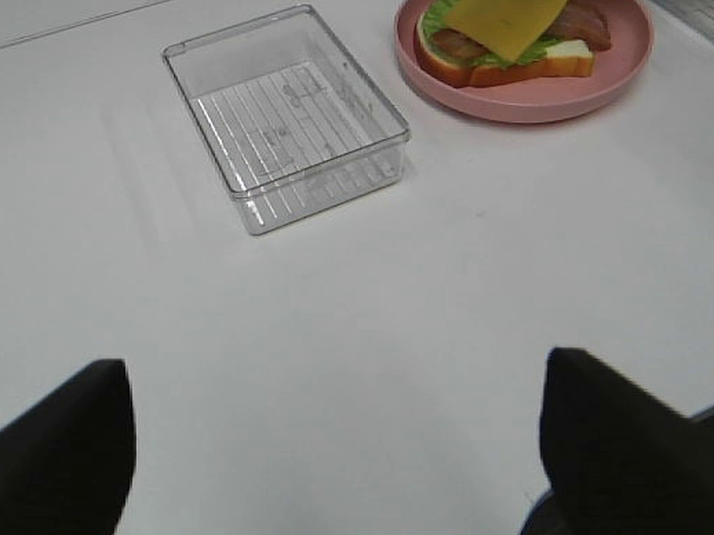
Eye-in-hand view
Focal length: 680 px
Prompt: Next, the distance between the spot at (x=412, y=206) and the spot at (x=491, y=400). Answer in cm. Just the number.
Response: 15.5

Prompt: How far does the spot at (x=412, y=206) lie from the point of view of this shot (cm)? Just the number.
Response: 48.6

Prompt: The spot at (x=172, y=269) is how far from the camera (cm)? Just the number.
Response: 46.0

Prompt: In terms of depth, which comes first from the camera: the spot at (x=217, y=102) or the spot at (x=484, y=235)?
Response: spot at (x=484, y=235)

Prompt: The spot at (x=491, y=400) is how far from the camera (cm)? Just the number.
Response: 39.2

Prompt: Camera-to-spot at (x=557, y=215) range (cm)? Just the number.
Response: 47.4

